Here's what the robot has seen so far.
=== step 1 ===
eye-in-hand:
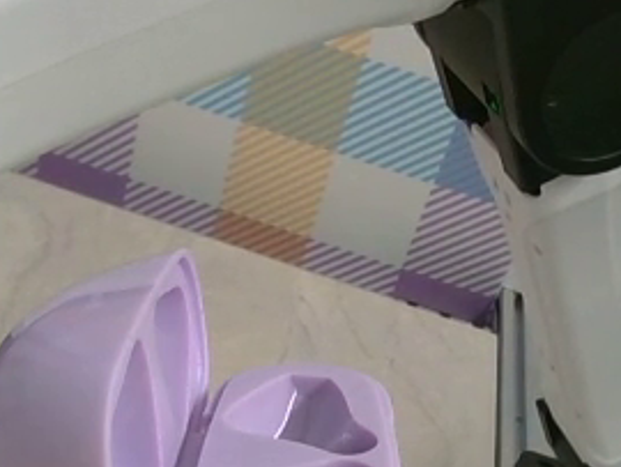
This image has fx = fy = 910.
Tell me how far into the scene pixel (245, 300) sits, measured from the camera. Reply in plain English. Looking through the camera, pixel (245, 300) is about 69.6cm away.
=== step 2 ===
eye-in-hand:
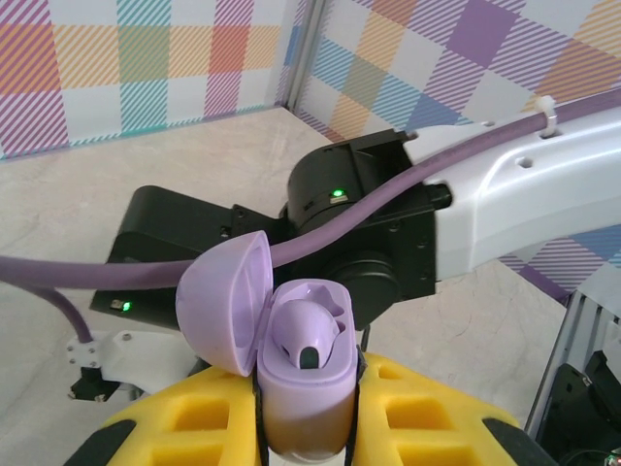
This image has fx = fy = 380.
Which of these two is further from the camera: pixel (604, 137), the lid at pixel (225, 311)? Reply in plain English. Out of pixel (604, 137) and the lid at pixel (225, 311), the one further from the camera is pixel (604, 137).
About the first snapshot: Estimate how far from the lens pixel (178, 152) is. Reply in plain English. Relative to the camera, pixel (178, 152) sits at a depth of 81.2cm.
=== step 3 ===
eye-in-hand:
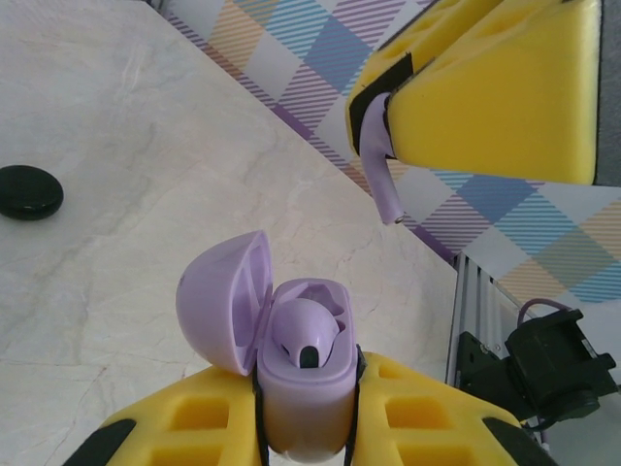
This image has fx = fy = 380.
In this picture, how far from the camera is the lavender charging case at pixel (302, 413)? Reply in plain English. The camera sees the lavender charging case at pixel (302, 413) at a depth of 6.8cm.
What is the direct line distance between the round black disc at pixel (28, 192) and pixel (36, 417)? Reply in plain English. The distance of the round black disc at pixel (28, 192) from pixel (36, 417) is about 16.3cm.
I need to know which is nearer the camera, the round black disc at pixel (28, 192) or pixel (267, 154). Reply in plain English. Of the round black disc at pixel (28, 192) and pixel (267, 154), the lower depth value goes to the round black disc at pixel (28, 192).
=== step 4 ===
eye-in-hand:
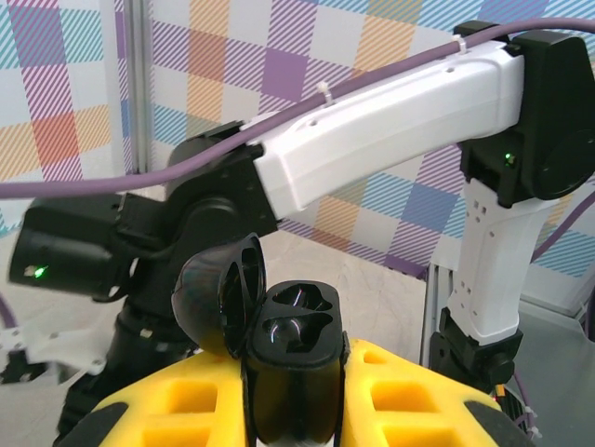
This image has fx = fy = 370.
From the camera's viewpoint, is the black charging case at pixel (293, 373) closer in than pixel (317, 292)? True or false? true
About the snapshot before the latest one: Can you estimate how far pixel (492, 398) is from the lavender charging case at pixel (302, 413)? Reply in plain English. Measured point to point, the lavender charging case at pixel (302, 413) and pixel (492, 398) are 42.2cm apart.
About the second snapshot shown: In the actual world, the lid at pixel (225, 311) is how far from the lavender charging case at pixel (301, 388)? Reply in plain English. The direct distance between the lid at pixel (225, 311) and the lavender charging case at pixel (301, 388) works out to 1.9cm.
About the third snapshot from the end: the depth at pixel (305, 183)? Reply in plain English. Pixel (305, 183) has a depth from the camera of 18.5cm.
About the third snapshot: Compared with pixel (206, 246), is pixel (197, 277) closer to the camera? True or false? true
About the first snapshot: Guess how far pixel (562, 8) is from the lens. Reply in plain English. Pixel (562, 8) sits 25.4cm from the camera.
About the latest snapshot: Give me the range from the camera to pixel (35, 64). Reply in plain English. Along the camera's viewing axis, pixel (35, 64) is 61.5cm out.
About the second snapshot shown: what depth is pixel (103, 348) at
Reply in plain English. The distance from the camera to pixel (103, 348) is 23.4cm.
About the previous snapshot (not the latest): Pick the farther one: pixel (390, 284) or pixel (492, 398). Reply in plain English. Looking at pixel (390, 284) and pixel (492, 398), the one further back is pixel (390, 284).
